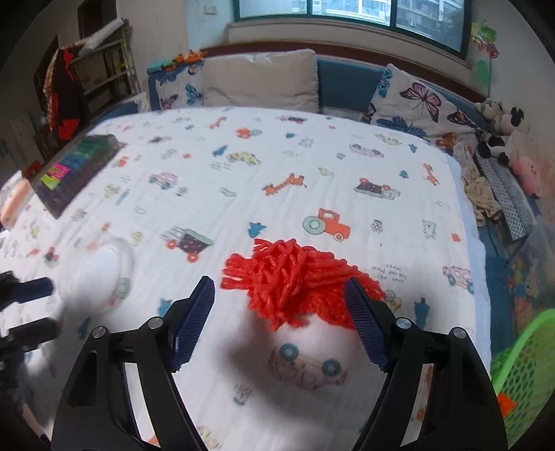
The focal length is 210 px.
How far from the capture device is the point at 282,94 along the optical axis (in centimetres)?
85.1

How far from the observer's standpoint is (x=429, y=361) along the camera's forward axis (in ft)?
0.181

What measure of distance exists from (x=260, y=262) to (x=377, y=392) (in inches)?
4.96

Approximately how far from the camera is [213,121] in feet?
1.182

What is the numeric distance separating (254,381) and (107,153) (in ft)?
1.481

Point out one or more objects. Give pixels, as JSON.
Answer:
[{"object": "green mesh basket", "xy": [520, 374]}]

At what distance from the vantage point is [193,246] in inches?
7.30

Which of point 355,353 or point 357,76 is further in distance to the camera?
point 357,76

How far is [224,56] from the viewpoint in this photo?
0.841m

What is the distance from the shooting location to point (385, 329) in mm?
70

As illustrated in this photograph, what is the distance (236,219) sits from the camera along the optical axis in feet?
0.672

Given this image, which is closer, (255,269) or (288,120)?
(255,269)

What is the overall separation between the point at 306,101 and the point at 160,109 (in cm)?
99.6

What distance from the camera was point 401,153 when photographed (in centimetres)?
28.7

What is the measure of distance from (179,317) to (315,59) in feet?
3.603

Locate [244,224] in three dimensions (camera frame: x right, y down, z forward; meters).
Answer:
(-0.033, 0.001, 0.200)

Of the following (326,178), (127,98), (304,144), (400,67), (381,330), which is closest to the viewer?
(381,330)

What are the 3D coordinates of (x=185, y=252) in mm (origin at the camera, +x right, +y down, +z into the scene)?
(-86, 26, 182)
